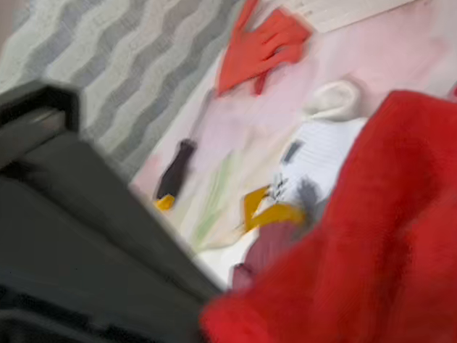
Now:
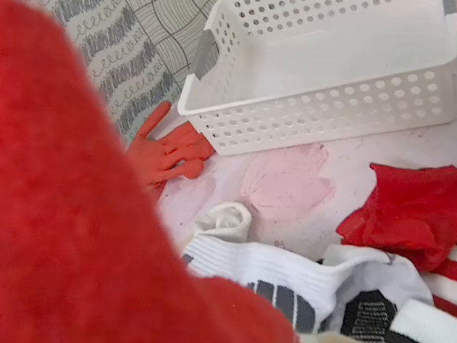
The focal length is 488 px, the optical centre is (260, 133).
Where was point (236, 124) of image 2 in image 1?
out of view
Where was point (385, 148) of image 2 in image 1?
out of view
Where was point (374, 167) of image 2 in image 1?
out of view
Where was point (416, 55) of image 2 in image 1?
out of view
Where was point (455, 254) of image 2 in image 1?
out of view
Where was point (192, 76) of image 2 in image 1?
out of view
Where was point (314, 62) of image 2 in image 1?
out of view
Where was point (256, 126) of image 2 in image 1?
out of view
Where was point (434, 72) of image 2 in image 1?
out of view
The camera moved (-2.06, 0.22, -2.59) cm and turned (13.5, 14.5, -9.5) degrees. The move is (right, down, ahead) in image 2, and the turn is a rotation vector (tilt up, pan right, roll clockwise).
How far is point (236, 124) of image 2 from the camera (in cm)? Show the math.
In image 1: out of view, so can't triangulate
Estimated depth ~ 52.8 cm
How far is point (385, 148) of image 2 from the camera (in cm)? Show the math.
In image 1: out of view, so can't triangulate
Estimated depth ~ 49.8 cm
